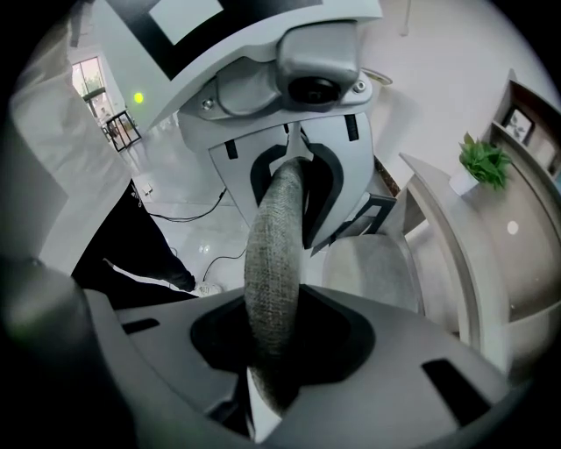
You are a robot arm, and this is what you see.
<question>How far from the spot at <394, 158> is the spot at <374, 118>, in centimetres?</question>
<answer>58.3 centimetres</answer>
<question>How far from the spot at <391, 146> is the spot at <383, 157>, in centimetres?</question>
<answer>13.4 centimetres</answer>
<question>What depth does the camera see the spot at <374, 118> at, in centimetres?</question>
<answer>100.8 centimetres</answer>
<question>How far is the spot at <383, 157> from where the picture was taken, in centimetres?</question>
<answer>97.2 centimetres</answer>
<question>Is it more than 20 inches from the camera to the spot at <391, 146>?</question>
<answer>yep</answer>
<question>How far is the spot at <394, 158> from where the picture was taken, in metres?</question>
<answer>0.829 metres</answer>
